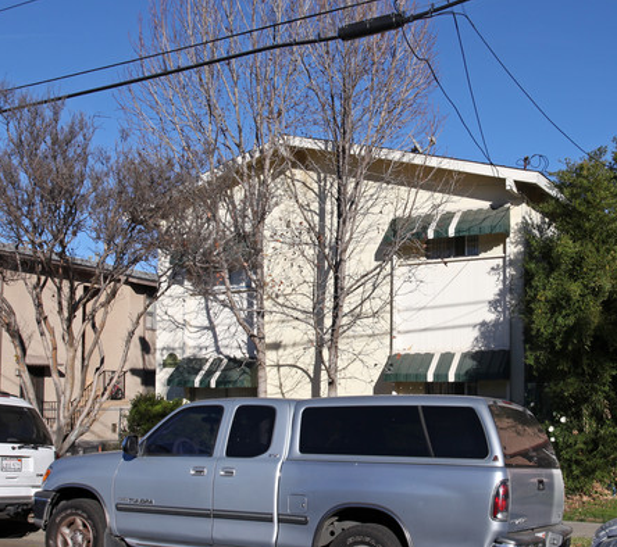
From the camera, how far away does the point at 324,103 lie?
16487 mm

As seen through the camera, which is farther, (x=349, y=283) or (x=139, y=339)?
(x=139, y=339)

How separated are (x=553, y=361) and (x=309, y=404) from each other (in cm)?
698

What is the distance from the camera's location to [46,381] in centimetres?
2983

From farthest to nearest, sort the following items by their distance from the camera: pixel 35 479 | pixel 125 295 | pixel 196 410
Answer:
pixel 125 295, pixel 35 479, pixel 196 410

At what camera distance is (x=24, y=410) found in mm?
12124

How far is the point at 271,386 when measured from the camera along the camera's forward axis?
1886 cm

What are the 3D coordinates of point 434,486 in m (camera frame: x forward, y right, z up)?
(7.49, 1.07, -1.81)

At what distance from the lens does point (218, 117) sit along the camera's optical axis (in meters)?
17.0

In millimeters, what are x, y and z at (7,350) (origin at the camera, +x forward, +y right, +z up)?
(28143, -9334, -2403)

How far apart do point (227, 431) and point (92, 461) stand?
1.79 metres

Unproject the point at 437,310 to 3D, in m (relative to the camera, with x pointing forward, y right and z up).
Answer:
(17.19, 2.49, -0.71)

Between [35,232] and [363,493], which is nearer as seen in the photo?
[363,493]

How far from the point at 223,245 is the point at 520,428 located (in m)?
9.61

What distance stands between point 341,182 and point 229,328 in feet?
15.6

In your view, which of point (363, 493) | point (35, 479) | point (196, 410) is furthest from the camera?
point (35, 479)

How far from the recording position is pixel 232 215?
16861 mm

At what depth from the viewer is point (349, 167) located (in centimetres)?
1676

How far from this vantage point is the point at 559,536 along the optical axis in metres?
7.88

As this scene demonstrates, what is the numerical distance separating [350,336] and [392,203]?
2820 mm

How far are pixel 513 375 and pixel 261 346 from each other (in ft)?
16.0

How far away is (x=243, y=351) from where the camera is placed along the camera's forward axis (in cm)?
1935
